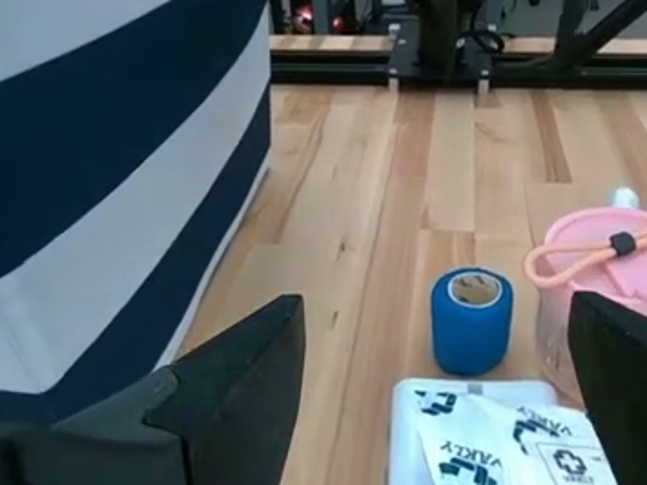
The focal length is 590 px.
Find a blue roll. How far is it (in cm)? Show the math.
Position in the image: (471, 321)
Endpoints: (431, 321), (511, 321)
Size in pixels = 511 - 431 = 80 px
Actual size ≈ 4.7 cm
Distance from the camera = focal length × actual size / size in pixels = 590 × 4.7 / 80 = 34.7 cm
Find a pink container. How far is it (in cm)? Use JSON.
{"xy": [631, 270], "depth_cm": 30.3}
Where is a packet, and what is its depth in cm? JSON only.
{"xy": [503, 465], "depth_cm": 21.7}
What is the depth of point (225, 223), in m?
0.449
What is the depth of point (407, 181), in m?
0.561
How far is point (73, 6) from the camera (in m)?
0.209
